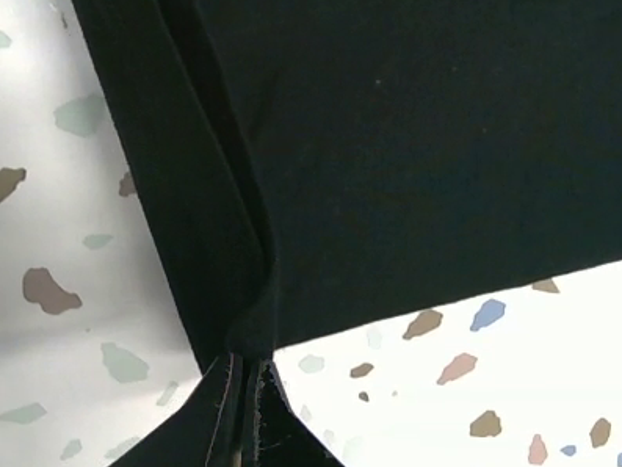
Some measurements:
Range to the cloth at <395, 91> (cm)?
21.3 centimeters
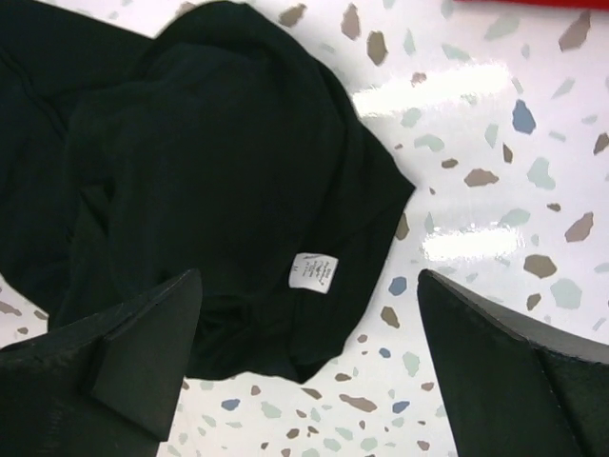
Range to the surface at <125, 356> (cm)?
8.9 centimeters
